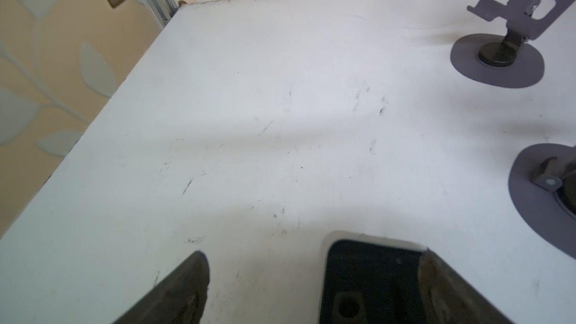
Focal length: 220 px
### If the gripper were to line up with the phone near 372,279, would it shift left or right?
right

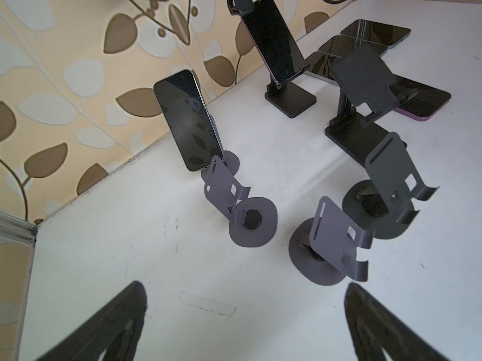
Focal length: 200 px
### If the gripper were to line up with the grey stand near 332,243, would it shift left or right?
right

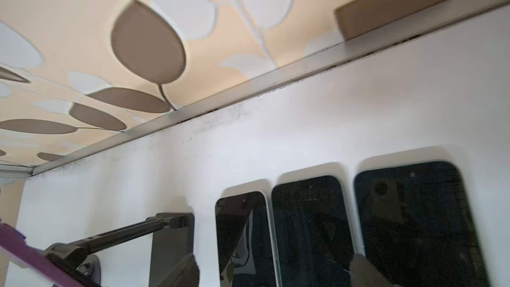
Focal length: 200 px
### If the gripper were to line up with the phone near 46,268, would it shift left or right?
left

